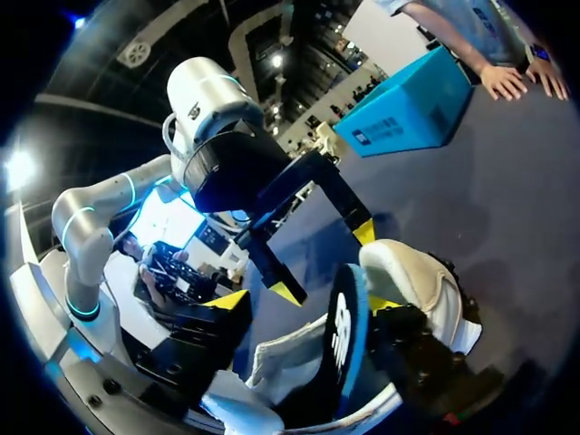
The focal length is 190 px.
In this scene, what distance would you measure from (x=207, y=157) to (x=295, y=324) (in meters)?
0.287

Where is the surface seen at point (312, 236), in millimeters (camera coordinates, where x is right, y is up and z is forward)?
(25, -37, 502)

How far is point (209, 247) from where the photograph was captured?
4293 mm

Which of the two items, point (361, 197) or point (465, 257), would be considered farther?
point (361, 197)

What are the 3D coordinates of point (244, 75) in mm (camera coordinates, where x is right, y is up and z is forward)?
(-2056, 5172, 5001)

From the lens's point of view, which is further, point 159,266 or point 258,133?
point 159,266

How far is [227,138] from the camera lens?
0.385 ft

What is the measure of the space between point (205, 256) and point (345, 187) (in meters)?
4.436

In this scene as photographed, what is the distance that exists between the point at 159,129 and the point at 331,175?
6498mm

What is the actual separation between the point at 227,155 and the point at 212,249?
475.6 cm

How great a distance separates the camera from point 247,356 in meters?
0.317

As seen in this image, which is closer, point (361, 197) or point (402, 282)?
point (402, 282)

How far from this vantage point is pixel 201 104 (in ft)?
0.511

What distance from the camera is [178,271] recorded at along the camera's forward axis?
1.249 metres

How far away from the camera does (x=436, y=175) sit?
250mm

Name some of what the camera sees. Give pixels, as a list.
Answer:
- black foam insole (344, 331)

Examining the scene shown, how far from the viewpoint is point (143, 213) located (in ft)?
4.611

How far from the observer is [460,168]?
0.677 ft
